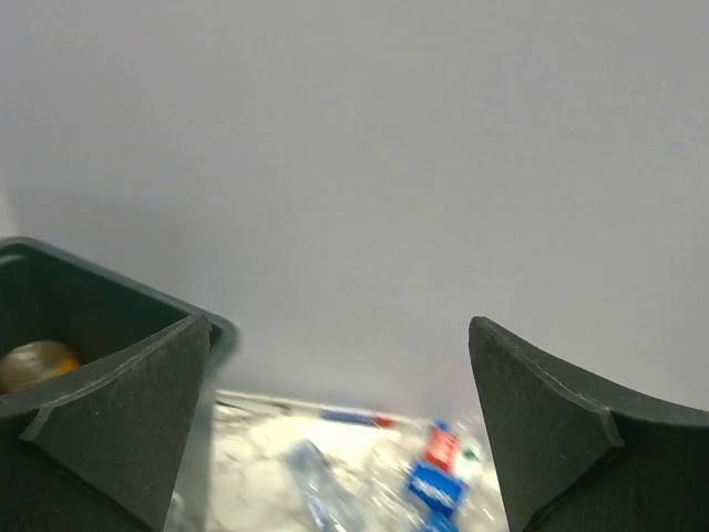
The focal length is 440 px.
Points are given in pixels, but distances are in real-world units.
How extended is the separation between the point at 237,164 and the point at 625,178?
439 mm

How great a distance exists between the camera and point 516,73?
42.9cm

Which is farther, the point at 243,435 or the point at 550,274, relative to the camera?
the point at 243,435

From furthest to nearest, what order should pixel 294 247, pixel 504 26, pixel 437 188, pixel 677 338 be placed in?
pixel 677 338
pixel 294 247
pixel 437 188
pixel 504 26

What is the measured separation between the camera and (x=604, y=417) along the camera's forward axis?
69mm

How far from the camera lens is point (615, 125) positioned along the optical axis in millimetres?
451

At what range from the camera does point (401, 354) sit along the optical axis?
662mm

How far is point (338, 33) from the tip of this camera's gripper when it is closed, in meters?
0.366

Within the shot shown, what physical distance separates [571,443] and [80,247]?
65.5 cm

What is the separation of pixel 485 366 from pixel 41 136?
0.567 metres

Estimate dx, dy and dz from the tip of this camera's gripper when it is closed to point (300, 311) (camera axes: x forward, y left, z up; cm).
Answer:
(47.7, 7.6, -3.9)

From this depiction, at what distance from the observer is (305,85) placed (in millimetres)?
445

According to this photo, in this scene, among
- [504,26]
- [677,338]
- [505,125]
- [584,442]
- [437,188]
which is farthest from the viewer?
[677,338]

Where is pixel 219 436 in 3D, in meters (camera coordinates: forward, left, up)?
(0.662, 0.212, -0.252)

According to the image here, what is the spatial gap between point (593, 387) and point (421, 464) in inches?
23.12

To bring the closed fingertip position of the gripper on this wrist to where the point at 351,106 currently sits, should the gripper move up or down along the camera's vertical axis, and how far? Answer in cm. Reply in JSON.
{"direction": "up", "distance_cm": 19.2}

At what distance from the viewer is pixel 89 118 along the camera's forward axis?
475mm

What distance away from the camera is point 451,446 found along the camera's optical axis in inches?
25.75

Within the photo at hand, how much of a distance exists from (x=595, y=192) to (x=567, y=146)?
0.069m

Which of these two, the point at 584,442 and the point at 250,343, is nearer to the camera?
the point at 584,442

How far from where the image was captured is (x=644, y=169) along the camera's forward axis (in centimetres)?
47.4

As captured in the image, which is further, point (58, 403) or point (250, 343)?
point (250, 343)

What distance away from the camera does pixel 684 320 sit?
592mm

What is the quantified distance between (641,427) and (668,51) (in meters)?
0.494

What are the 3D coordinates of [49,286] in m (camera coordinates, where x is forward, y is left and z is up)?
(0.439, 0.316, -0.015)

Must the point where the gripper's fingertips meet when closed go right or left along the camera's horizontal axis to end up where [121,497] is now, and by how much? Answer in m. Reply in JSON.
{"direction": "left", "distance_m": 0.045}

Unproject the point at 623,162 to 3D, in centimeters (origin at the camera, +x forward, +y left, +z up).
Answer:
(47.1, -29.0, 12.0)
